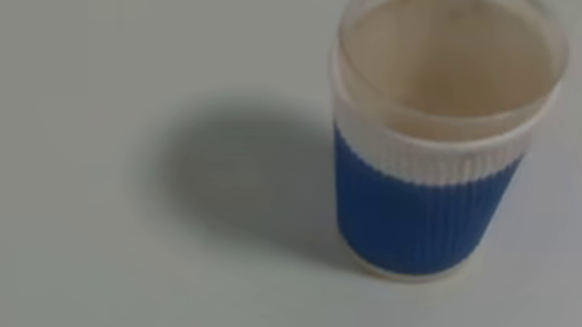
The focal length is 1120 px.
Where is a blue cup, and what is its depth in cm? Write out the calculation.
Location: (422, 174)
Edge pixels: (331, 72), (518, 165)
Apparent size = √((518 − 331)² + (165 − 72)²) = 209 px
Real size ≈ 4.3 cm
Distance from the camera = focal length × real size ÷ apparent size = 1120 × 4.3 ÷ 209 = 23.0 cm
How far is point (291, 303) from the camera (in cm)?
26.3
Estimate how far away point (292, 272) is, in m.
0.268
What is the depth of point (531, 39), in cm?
22.4
